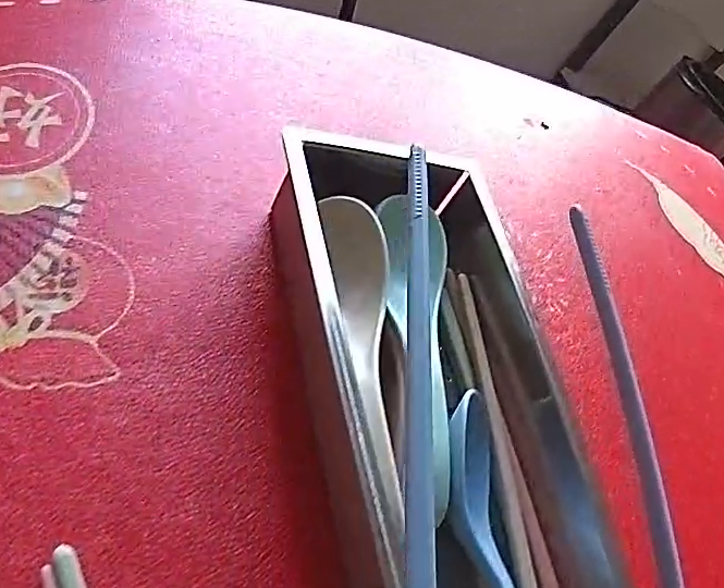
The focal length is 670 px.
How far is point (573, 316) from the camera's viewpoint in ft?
1.138

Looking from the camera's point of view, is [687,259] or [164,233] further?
[687,259]

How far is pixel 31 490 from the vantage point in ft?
0.614

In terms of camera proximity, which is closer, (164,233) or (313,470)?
(313,470)

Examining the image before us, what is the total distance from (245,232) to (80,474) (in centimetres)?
12.9

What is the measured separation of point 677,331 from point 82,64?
37.6 centimetres

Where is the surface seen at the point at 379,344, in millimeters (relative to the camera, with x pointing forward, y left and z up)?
(251, -7, -19)

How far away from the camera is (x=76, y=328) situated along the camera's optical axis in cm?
22.8

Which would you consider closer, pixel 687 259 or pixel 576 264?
pixel 576 264

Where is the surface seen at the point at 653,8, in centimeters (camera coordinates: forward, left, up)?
(128.2, -60.7, 65.9)

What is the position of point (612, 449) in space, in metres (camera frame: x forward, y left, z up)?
(0.300, -0.120, -0.072)

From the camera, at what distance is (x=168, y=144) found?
302 mm

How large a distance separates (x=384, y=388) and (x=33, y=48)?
25.8cm

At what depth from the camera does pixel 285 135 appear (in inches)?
10.71

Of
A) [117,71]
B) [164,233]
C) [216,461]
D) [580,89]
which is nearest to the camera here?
[216,461]

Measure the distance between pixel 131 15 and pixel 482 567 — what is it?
13.58 inches

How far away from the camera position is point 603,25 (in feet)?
4.308

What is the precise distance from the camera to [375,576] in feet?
0.607

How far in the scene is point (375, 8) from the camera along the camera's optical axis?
1.222 m

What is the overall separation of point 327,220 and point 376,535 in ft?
0.444

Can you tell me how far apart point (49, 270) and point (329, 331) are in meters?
0.113

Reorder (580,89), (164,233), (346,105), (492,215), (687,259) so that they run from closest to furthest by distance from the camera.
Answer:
(164,233) → (492,215) → (346,105) → (687,259) → (580,89)

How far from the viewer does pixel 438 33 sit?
1293 millimetres
